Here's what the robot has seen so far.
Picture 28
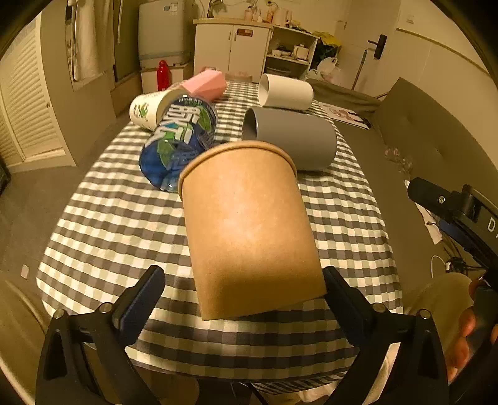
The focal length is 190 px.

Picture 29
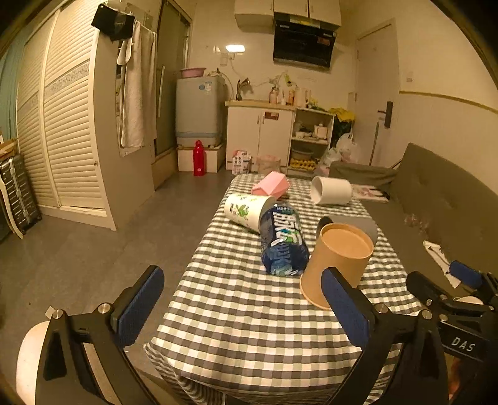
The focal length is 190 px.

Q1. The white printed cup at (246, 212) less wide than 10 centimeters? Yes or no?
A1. yes

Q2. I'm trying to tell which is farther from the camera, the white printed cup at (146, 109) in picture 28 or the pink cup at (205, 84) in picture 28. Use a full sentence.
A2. Of the white printed cup at (146, 109) in picture 28 and the pink cup at (205, 84) in picture 28, the more remote from the camera is the pink cup.

